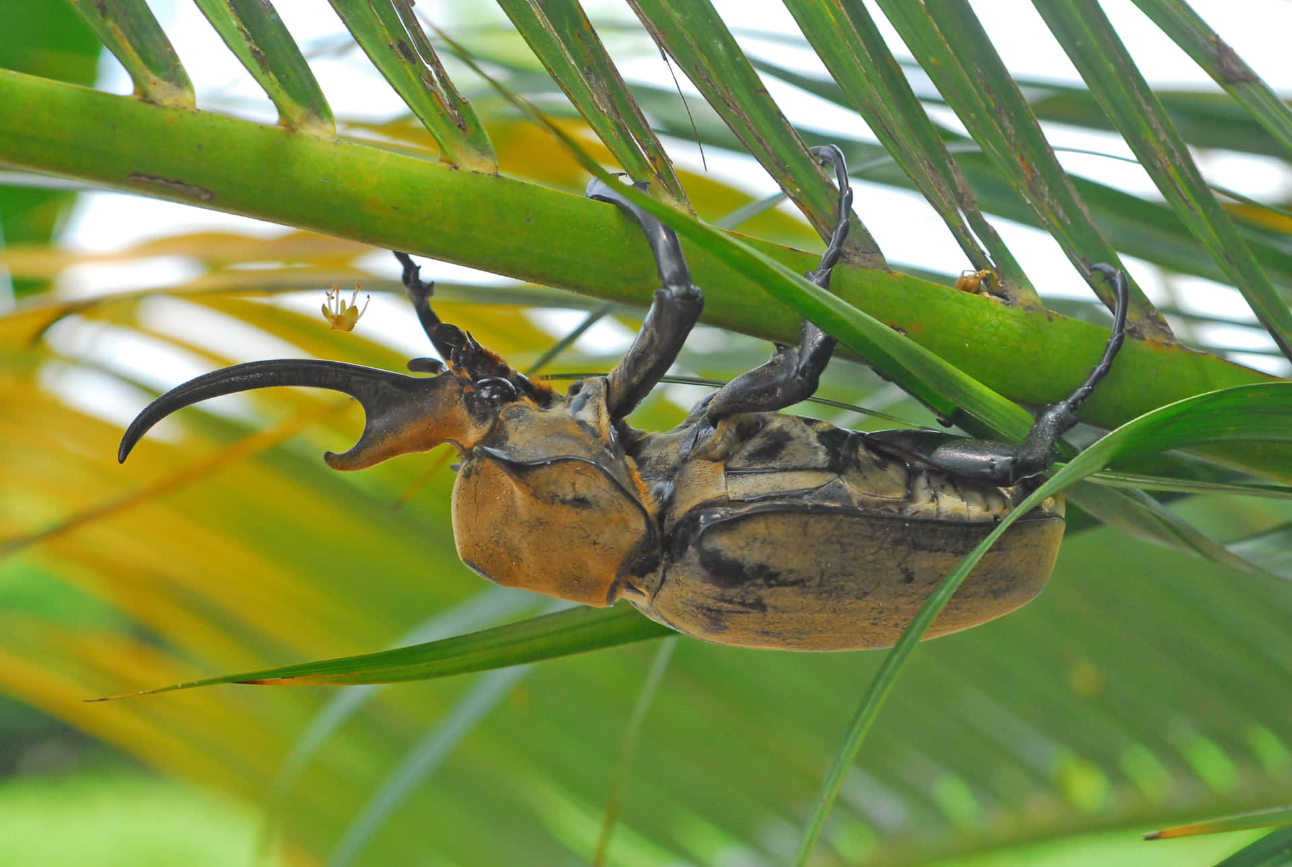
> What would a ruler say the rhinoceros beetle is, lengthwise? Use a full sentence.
At full length, the rhinoceros beetle measures close to 99 millimetres.
